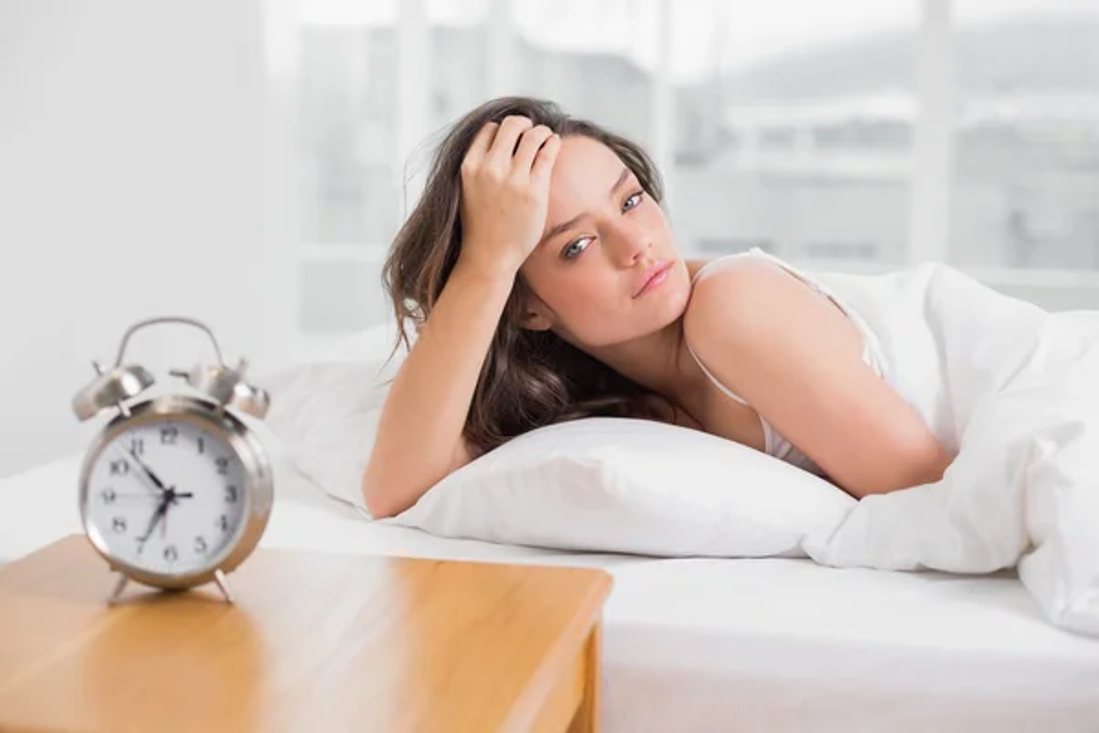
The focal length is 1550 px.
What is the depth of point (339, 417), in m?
2.13
